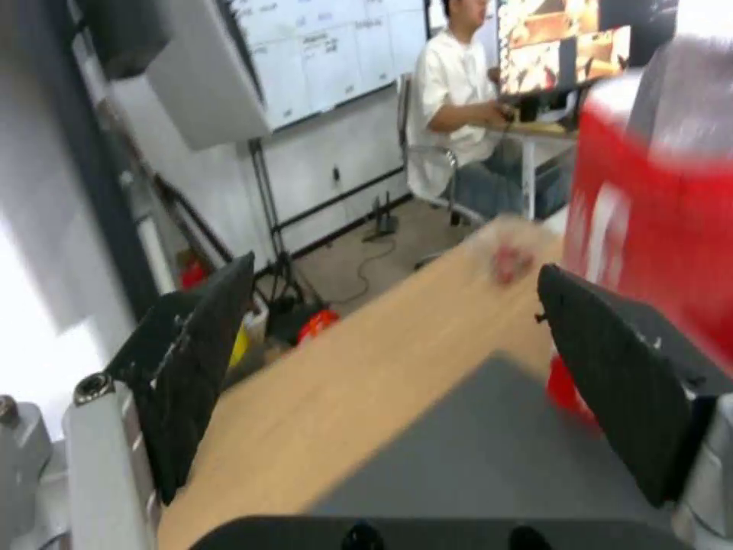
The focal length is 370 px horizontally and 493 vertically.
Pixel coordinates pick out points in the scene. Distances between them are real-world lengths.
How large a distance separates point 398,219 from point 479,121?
165.7 cm

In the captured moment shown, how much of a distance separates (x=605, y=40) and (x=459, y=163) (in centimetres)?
79.2

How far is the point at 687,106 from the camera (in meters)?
0.248

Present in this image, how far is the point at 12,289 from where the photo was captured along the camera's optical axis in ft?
1.488

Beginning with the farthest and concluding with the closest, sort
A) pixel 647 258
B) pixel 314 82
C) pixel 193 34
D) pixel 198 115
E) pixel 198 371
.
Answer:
pixel 314 82
pixel 198 115
pixel 193 34
pixel 647 258
pixel 198 371

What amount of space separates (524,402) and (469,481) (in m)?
0.125

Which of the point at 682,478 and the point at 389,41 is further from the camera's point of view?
the point at 389,41

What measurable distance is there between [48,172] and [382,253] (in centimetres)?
233.1

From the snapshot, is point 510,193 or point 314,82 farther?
point 314,82

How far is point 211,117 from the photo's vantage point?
1.635 metres

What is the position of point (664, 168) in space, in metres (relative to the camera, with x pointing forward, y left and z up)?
(0.244, -0.196, 0.053)

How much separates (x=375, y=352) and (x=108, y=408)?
0.576m

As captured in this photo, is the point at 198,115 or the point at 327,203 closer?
the point at 198,115

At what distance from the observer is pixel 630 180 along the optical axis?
10.81 inches

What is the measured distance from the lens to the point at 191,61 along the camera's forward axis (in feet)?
4.695

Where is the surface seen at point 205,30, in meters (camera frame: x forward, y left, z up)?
(1.318, 0.580, 0.654)

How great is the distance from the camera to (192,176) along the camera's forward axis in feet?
8.799

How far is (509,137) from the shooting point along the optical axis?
1.724 meters

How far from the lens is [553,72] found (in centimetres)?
138.4

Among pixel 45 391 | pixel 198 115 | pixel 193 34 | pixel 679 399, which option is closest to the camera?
pixel 679 399

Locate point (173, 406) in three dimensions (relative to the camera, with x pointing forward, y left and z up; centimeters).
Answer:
(8.2, 4.3, -2.2)

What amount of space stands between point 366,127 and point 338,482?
3258mm

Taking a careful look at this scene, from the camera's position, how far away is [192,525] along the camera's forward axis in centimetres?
45.4
